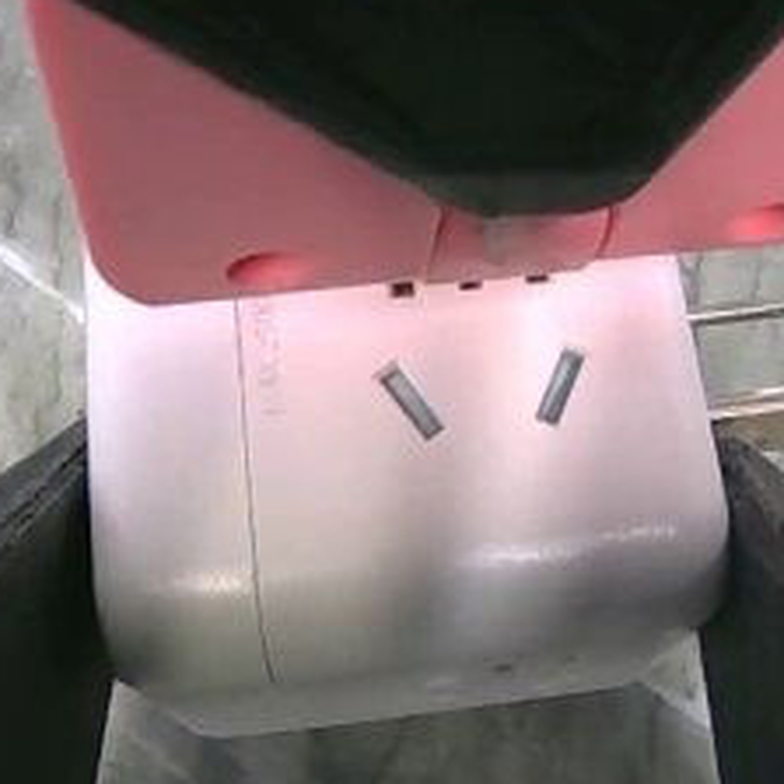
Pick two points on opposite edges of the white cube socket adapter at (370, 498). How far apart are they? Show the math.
Actual size ≈ 5.6 cm
Endpoints: (91, 506), (720, 489)
Size in the image = √((720 - 91)² + (506 - 489)²) = 629 px
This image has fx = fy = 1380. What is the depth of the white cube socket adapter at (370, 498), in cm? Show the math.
Depth = focal length · actual size / size in the image = 1380 · 5.6 / 629 = 12.3 cm
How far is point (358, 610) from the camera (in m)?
0.118
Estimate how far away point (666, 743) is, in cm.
16.9
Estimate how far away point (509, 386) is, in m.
0.125
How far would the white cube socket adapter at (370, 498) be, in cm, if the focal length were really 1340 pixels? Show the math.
Depth = focal length · actual size / size in the image = 1340 · 5.6 / 629 = 11.9 cm
